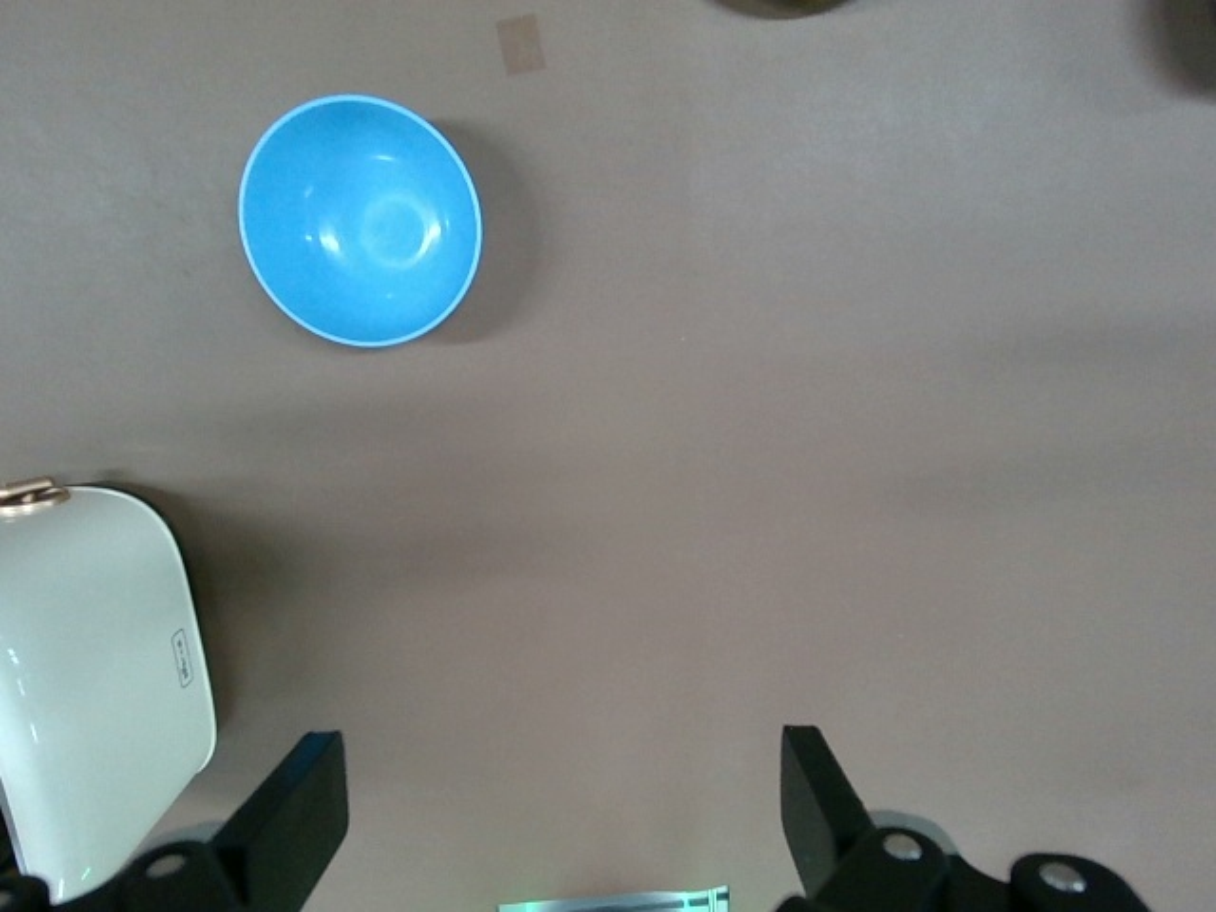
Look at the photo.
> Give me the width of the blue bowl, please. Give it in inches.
5.3
